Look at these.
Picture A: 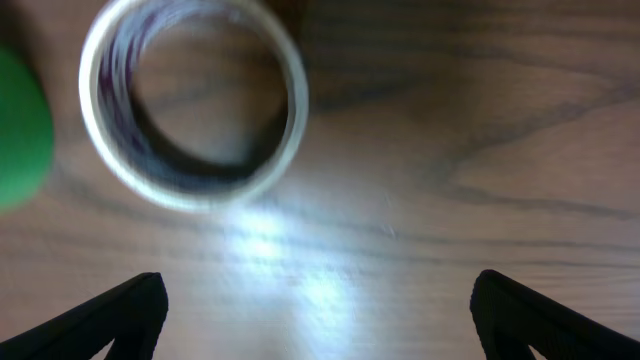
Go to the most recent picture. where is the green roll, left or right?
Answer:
left
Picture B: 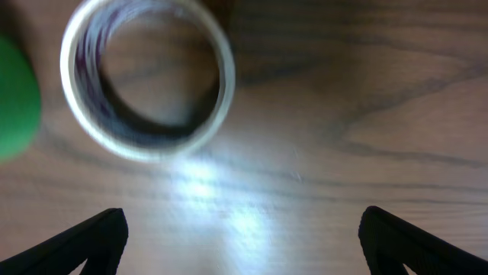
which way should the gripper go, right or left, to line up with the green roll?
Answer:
left
